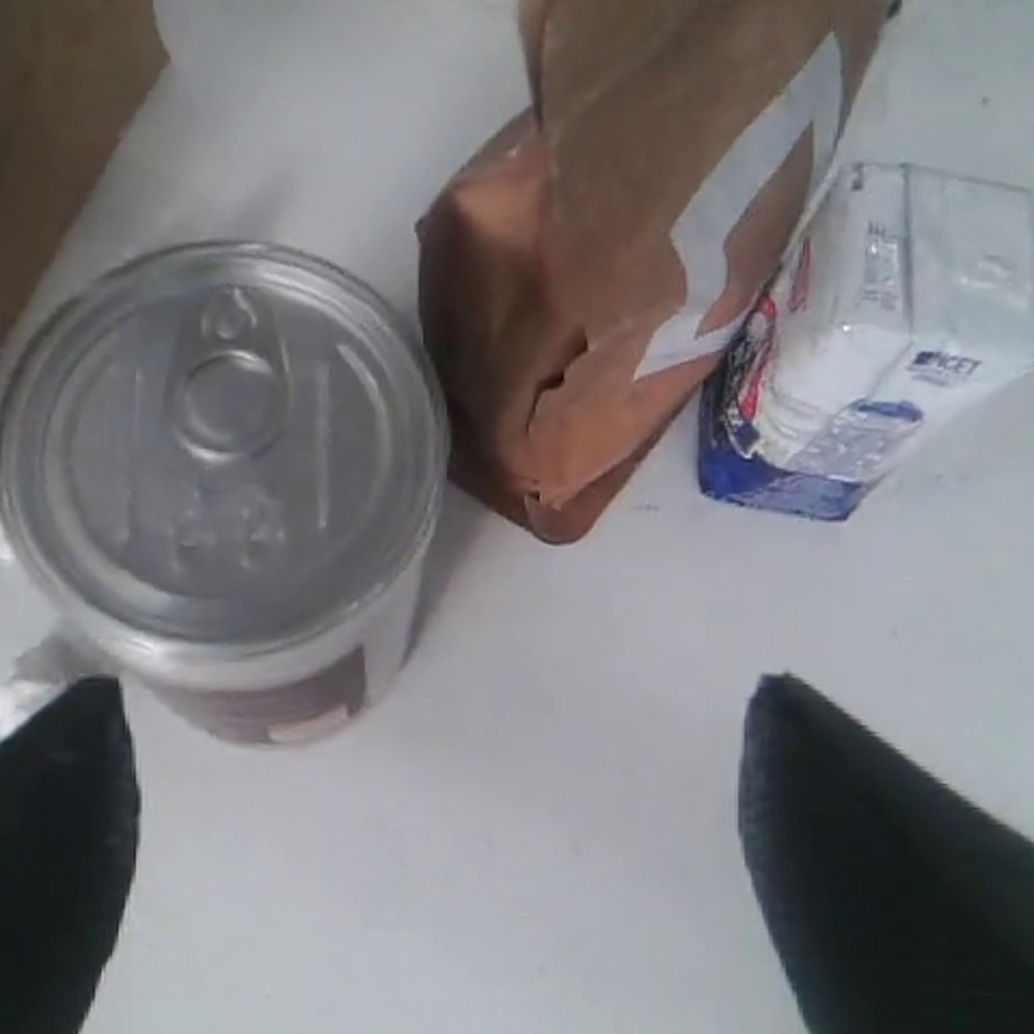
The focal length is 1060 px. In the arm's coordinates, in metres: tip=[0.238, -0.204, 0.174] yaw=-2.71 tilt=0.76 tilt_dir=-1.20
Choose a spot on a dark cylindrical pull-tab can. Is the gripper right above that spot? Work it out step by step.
Dark cylindrical pull-tab can: at (219, 443)
Where the gripper would land: (396, 842)
Gap right in the image ~ -0.034 m
Gap up in the image ~ 0.057 m
Image right, in the arm's axes = (cos(yaw), sin(yaw)) = (cos(-2.71), sin(-2.71)) = (-0.908, -0.418)
Image up, in the arm's axes = (-sin(yaw), cos(yaw)) = (0.418, -0.908)
Move = gap right * image right + gap up * image up = -0.034 * (-0.908, -0.418) + 0.057 * (0.418, -0.908) = (0.055, -0.038) m
Target = tip + move = (0.238, -0.204) + (0.055, -0.038) = (0.293, -0.242) m
Length of the move = sqrt(0.055**2 + (-0.038)**2) = 0.067 m
Lined up (within 0.02 m)? 0.067 >= 0.02, so no
